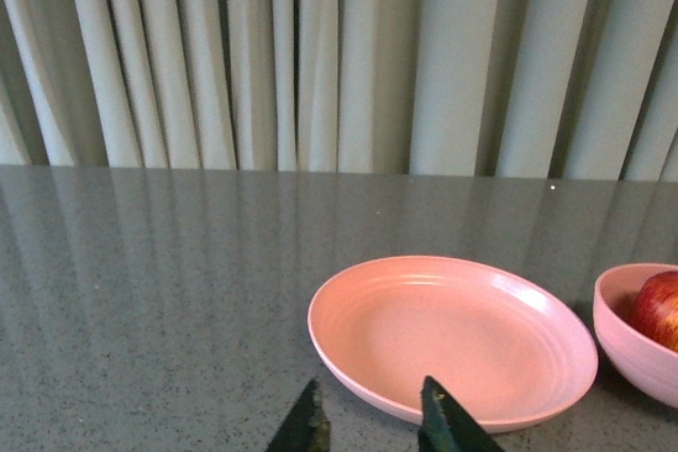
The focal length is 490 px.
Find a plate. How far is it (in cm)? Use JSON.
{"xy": [453, 334], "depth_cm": 37.5}
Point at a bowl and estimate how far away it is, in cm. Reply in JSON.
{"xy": [652, 359], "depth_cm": 28.1}
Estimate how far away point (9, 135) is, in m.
0.72
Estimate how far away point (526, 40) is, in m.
0.65
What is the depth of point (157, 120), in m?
0.70
